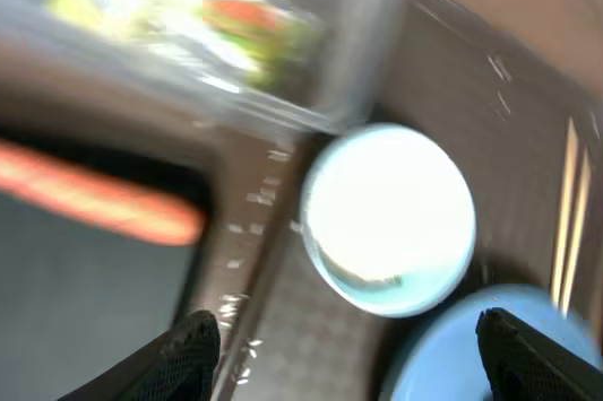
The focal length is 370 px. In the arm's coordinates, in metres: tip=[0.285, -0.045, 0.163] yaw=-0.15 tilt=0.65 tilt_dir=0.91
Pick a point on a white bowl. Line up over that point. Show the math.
White bowl: at (387, 221)
Going straight down, the gripper lands at: (262, 269)
Error right in the picture ≈ 0.086 m
Error up in the picture ≈ 0.034 m
Picture right, in the arm's axes = (cos(yaw), sin(yaw)) = (cos(-0.15), sin(-0.15)) = (0.989, -0.149)
Picture up, in the arm's axes = (-sin(yaw), cos(yaw)) = (0.149, 0.989)
Move = error right * picture right + error up * picture up = 0.086 * (0.989, -0.149) + 0.034 * (0.149, 0.989) = (0.090, 0.021) m
Goal = tip + move = (0.285, -0.045) + (0.090, 0.021) = (0.375, -0.024) m
Distance to move = sqrt(0.090^2 + 0.021^2) = 0.092 m
Lined up already (within 0.02 m)? 0.092 >= 0.02, so no
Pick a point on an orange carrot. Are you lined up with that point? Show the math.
Orange carrot: at (111, 198)
Going straight down, the gripper lands at: (262, 269)
Error right in the picture ≈ -0.087 m
Error up in the picture ≈ 0.043 m
Picture right, in the arm's axes = (cos(yaw), sin(yaw)) = (cos(-0.15), sin(-0.15)) = (0.989, -0.149)
Picture up, in the arm's axes = (-sin(yaw), cos(yaw)) = (0.149, 0.989)
Move = error right * picture right + error up * picture up = -0.087 * (0.989, -0.149) + 0.043 * (0.149, 0.989) = (-0.080, 0.055) m
Goal = tip + move = (0.285, -0.045) + (-0.080, 0.055) = (0.205, 0.010) m
Distance to move = sqrt((-0.080)^2 + 0.055^2) = 0.097 m
Lined up (within 0.02 m)? 0.097 >= 0.02, so no
